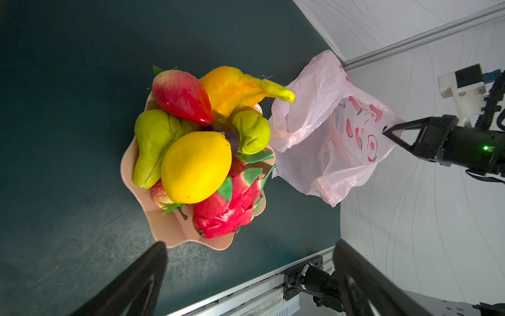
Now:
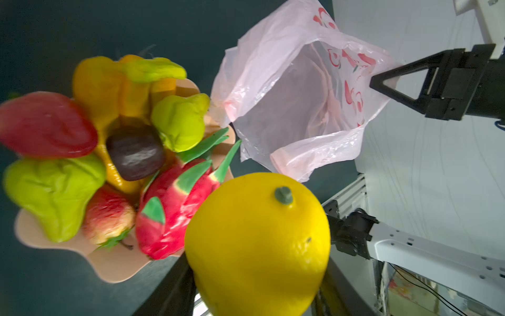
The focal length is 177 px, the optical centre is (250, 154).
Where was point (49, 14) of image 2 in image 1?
[182, 27]
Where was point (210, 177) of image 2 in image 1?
[258, 182]
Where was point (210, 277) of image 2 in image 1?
moved
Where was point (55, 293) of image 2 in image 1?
[83, 243]
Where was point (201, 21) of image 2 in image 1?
[265, 72]
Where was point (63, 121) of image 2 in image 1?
[202, 97]
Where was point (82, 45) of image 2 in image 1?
[193, 53]
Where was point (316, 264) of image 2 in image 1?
moved
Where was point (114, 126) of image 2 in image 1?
hidden
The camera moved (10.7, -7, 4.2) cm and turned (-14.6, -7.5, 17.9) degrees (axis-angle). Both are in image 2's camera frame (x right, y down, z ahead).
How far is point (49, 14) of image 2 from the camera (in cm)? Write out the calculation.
Match in image 1: (182, 27)
Lens distortion: small, but non-square pixels can throw off triangulation
Depth by eye ≈ 22.4 cm
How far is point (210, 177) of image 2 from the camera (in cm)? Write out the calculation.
Match in image 1: (258, 182)
Lens distortion: small
Corrected for the turn = (258, 182) rotated by (14.6, 7.5, -17.9) degrees = (282, 130)
Shift in x = 282 − 210 = 72 px
Pixels from centre = 282 − 250 = 32 px
Depth = (focal length × move right − pixels from centre × move ahead) / shift = (177 × 10.7 − 32 × 4.2) / 72 = (1893.9 − 134.4) / 72 = 1759.5 / 72 = 24.4 cm
